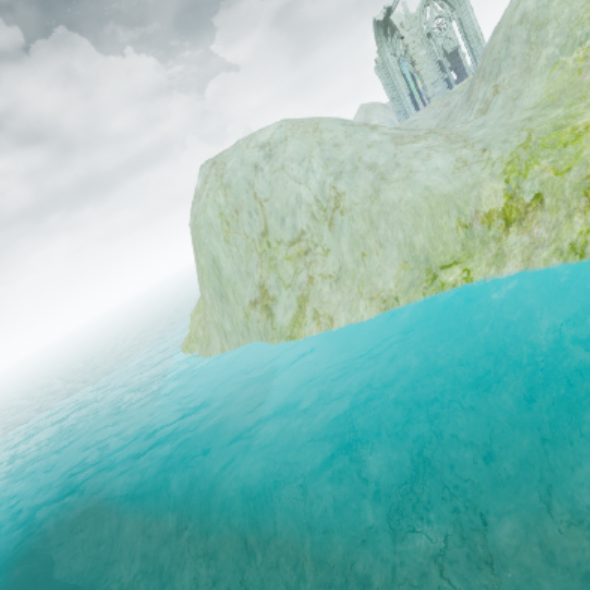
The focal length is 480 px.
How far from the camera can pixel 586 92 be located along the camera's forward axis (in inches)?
594

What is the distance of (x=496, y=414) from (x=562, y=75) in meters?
11.7

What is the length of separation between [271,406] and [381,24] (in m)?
40.7

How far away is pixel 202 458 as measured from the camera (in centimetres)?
1982

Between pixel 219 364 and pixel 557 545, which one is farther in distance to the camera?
pixel 219 364

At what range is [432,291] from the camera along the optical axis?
15.7 m

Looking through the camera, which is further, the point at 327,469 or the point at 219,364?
the point at 219,364

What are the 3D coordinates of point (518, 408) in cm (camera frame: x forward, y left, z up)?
(1195, -571, -291)

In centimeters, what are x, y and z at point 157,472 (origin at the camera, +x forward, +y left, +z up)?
(2176, 638, -830)

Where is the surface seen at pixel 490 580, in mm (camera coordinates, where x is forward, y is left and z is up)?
(10578, -4547, -6650)

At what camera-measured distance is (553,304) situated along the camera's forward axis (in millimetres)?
12475

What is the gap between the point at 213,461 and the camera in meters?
19.1

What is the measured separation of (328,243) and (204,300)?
9761mm

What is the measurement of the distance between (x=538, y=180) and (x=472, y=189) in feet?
6.65

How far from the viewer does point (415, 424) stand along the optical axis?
43.7 ft

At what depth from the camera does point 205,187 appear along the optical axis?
25.1 m

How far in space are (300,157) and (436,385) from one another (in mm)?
11744

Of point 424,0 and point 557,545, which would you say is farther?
point 424,0

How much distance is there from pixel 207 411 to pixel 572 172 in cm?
1814

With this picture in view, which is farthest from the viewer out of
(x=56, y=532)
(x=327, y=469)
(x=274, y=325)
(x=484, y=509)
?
(x=56, y=532)

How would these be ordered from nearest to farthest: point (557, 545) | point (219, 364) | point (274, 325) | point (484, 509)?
point (557, 545)
point (484, 509)
point (274, 325)
point (219, 364)

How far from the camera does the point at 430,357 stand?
14362mm

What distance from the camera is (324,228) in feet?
64.4
